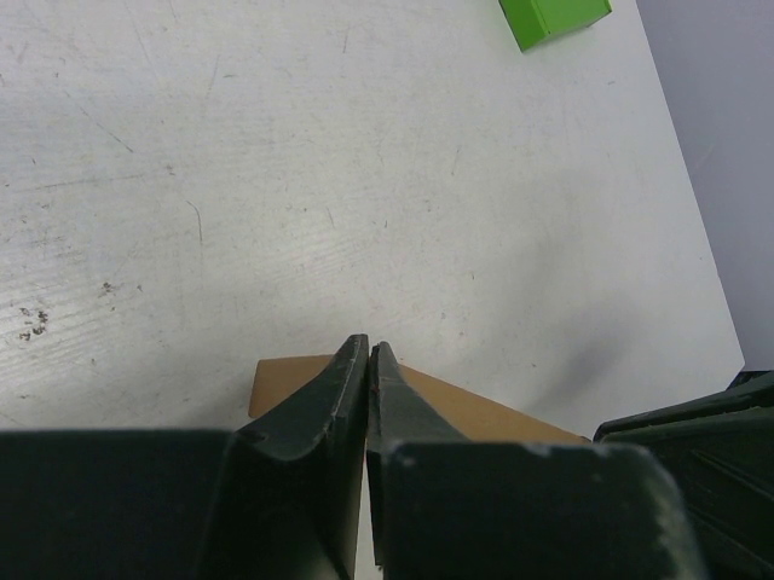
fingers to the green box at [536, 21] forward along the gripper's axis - 31.3 centimeters
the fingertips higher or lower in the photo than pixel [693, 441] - higher
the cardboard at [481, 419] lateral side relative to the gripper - right
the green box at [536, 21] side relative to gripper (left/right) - right
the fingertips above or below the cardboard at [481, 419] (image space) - above
